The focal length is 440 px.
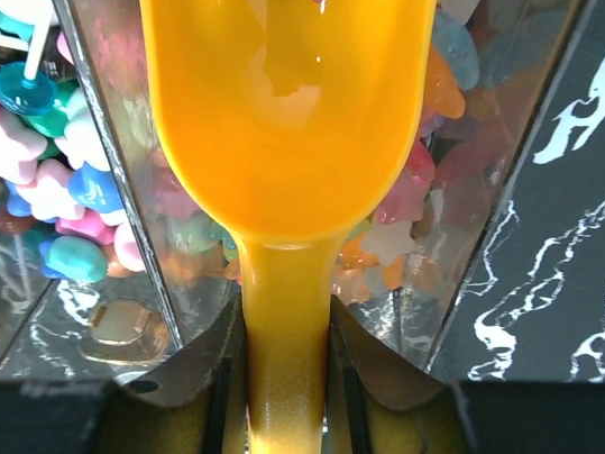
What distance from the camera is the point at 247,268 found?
103 millimetres

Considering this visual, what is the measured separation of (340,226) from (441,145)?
6.9 cm

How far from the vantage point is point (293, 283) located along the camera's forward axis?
0.102 metres

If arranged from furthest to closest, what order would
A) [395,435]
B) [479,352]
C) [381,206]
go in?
[479,352], [381,206], [395,435]

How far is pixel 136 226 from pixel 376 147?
2.25 inches

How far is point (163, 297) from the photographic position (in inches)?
4.71

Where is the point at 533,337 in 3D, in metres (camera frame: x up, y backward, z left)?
(-0.054, -0.215, -0.114)

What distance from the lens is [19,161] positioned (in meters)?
0.135

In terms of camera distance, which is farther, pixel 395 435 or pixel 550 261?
pixel 550 261

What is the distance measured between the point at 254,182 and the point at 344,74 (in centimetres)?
2.9

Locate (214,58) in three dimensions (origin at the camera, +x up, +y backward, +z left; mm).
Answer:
(34, -90, 18)

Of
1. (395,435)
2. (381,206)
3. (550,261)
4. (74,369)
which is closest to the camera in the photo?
(395,435)

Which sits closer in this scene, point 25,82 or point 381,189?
point 381,189

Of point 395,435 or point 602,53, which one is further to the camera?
point 602,53

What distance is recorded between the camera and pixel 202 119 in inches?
3.61

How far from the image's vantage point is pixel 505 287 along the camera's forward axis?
0.192m

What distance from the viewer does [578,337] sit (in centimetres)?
21.2

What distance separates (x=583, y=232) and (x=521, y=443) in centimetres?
16.4

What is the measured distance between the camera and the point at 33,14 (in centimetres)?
10.6

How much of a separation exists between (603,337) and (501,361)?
0.048 meters

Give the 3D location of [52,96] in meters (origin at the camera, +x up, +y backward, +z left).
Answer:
(0.037, -0.125, 0.072)

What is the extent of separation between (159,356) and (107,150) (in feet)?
0.415

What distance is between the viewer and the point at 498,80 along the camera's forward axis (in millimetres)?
129
